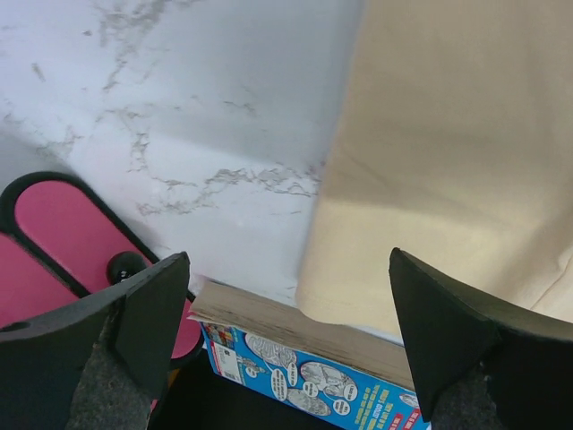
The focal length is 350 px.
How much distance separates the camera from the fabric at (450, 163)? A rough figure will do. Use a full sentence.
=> Measured from the camera, the fabric at (450, 163) is 158mm away.
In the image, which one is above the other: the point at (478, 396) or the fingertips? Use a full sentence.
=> In the image, the fingertips are above the point at (478, 396).
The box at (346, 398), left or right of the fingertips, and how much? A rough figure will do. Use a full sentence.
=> Lining my fingers up with the box at (346, 398) takes a sideways move of 46mm to the right.
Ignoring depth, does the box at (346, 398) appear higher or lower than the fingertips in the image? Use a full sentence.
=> The box at (346, 398) is lower in the image.
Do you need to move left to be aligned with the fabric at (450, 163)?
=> no
